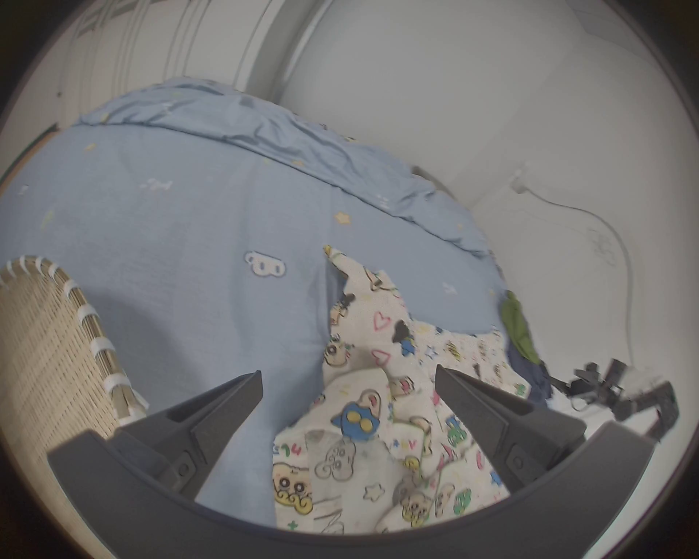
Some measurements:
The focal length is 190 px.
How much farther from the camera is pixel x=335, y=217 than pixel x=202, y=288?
7.3 in more distance.
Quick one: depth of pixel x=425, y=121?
I'd say 42.4 in.
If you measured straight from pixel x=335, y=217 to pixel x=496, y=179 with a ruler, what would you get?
About 57.3 in, straight-line.
